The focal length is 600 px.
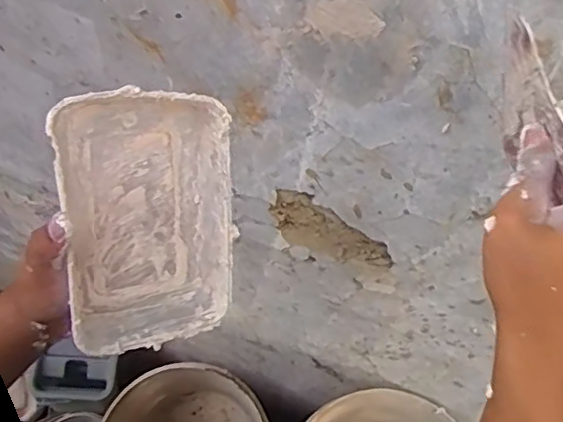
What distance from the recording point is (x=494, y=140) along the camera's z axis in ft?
1.452

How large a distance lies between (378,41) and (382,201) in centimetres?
19.1

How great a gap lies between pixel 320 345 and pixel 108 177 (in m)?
0.607

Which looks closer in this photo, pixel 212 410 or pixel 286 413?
pixel 286 413

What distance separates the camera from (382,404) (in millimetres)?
984

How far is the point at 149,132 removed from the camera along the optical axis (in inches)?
15.94

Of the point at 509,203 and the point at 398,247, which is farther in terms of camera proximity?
the point at 398,247

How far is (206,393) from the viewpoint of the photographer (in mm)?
1480

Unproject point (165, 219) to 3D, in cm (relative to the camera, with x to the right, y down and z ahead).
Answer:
(-8.4, 0.6, 43.2)

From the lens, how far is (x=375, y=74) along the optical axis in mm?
432

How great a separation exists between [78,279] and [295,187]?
0.250 meters

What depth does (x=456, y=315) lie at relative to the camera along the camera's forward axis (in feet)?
2.280

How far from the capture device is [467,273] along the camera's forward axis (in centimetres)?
61.3

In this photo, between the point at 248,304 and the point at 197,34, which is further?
the point at 248,304

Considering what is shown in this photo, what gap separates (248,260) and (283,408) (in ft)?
2.153

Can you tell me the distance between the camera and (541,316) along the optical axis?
0.983 feet

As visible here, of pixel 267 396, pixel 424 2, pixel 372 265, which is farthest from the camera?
pixel 267 396

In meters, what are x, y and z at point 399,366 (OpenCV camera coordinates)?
(0.176, 0.232, 0.892)

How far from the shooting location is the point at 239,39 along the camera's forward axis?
45.6 centimetres

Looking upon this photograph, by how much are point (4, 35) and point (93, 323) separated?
12.82 inches

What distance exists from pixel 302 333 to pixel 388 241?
1.169 feet

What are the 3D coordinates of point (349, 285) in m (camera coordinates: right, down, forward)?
(0.082, 0.089, 0.719)

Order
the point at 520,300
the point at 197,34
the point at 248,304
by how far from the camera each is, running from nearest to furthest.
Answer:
the point at 520,300 → the point at 197,34 → the point at 248,304
